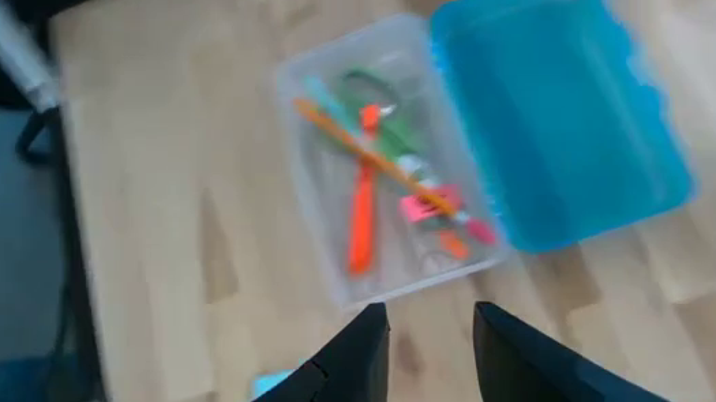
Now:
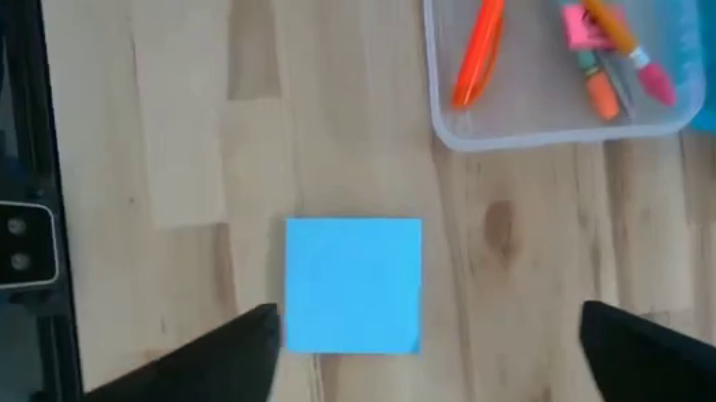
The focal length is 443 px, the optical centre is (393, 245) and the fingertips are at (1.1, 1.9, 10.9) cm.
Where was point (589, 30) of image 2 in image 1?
[423, 208]
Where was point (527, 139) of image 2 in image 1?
[409, 288]
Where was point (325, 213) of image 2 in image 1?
[280, 370]
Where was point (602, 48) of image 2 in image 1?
[435, 217]
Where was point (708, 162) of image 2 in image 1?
[549, 272]
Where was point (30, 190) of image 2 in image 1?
[86, 396]
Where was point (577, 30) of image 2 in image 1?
[413, 210]
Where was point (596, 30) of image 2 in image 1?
[428, 207]
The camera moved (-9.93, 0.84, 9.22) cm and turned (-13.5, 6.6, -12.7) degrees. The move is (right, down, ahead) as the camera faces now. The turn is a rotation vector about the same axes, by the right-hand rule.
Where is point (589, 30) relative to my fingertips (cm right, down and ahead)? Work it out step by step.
In image 1: (423, 208)
Lens distortion: small
Corrected for the turn = (423, 208) rotated by (13.5, -6.6, 12.7) degrees = (392, 102)
Shift in x = 392 - 589 = -197 px
Pixels from centre = 392 - 393 = -1 px
Depth = (focal length × move right - pixels from centre × move ahead) / shift = (443 × (-9.93) - (-1) × 9.22) / (-197) = (-4398.99 - (-9.22)) / (-197) = -4389.77 / (-197) = 22.3 cm
Right of the camera ≈ 10.0 cm
Down from the camera ≈ -11.0 cm
Offset = (right, down, depth) - fingertips = (10.0, -11.0, 22.3) - (1.1, 1.9, 10.9) = (8.9, -12.9, 11.4) cm
Is that point where the fingertips would close? no
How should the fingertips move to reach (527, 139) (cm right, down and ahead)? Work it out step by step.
In image 1: (409, 288)
Lens distortion: small
Corrected for the turn = (409, 288) rotated by (13.5, -6.6, 12.7) degrees = (360, 181)
Shift in x = 360 - 527 = -167 px
Pixels from centre = 360 - 393 = -33 px
Depth = (focal length × move right - pixels from centre × move ahead) / shift = (443 × (-9.93) - (-33) × 9.22) / (-167) = (-4398.99 - (-304.26)) / (-167) = -4094.73 / (-167) = 24.5 cm
Right of the camera = (x - centre x) × depth / focal length = (527 - 393) × 24.5 / 443 = 7.4 cm
Down from the camera = (y - centre y) × depth / focal length = (139 - 245) × 24.5 / 443 = -5.9 cm
Offset = (right, down, depth) - fingertips = (7.4, -5.9, 24.5) - (1.1, 1.9, 10.9) = (6.3, -7.8, 13.6) cm
Is that point where the fingertips would close? no
